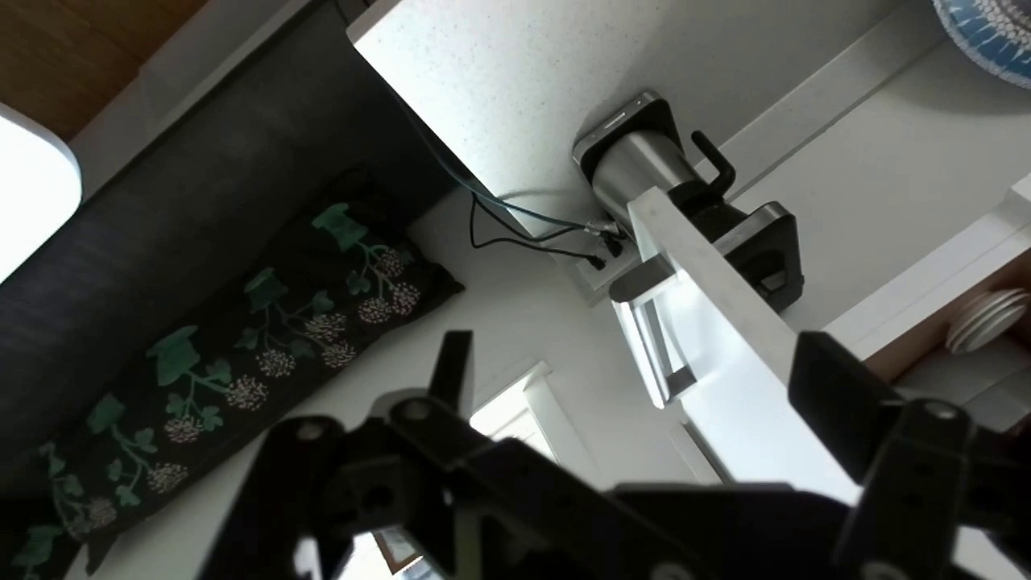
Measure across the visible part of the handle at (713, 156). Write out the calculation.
Physical size ~ 9.3 cm
Edges: (707, 137), (726, 191)
Size in the image = sqrt((726 - 707)**2 + (191 - 137)**2) = 57 px
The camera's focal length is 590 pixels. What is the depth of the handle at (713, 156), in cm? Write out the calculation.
Distance = focal length * physical size / size in the image = 590 * 9.3 / 57 = 96.3 cm
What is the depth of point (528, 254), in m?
1.275
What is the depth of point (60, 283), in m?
1.135
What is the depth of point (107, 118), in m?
1.404
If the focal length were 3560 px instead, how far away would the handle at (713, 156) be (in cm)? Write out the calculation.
Distance = focal length * physical size / size in the image = 3560 * 9.3 / 57 = 580.8 cm
